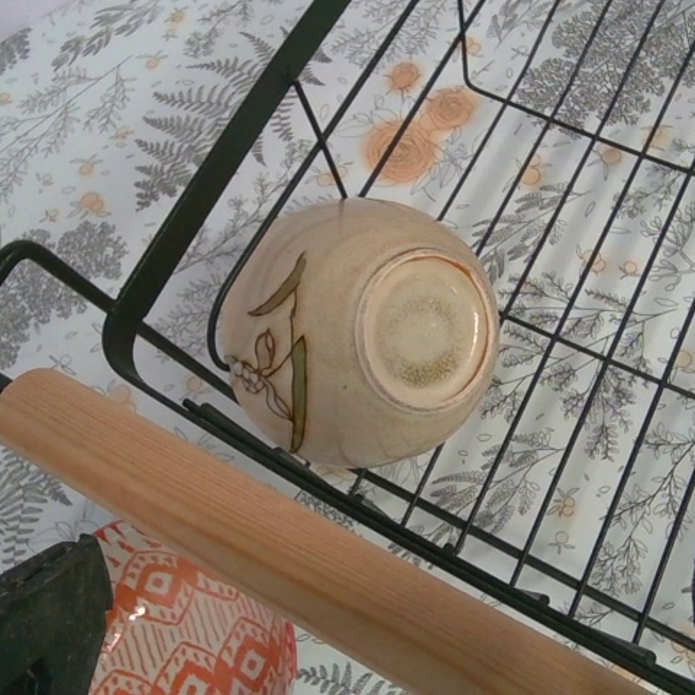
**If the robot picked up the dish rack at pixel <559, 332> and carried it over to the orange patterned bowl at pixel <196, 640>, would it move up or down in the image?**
down

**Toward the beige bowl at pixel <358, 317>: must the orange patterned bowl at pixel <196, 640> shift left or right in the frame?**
right

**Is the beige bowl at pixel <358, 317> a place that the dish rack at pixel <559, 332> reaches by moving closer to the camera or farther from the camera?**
closer

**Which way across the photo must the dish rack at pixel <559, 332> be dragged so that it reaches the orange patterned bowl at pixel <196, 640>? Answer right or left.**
left

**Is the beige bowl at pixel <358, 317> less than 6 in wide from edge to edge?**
Yes.

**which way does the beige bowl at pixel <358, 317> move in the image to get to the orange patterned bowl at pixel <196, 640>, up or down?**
down

